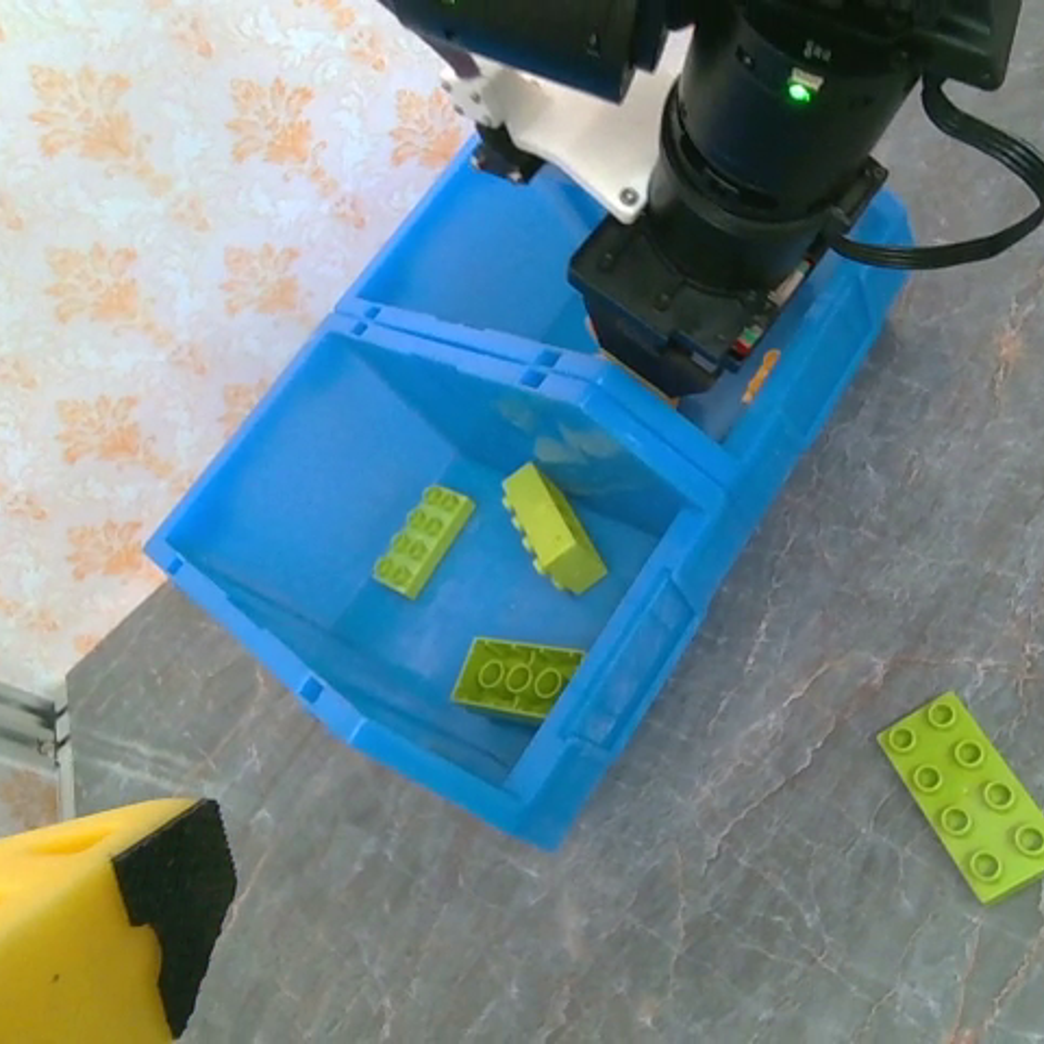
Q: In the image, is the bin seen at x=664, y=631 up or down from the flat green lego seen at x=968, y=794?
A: up
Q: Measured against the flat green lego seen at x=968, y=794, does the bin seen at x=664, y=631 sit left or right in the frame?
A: left
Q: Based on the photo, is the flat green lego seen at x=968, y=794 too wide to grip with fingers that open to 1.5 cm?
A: yes
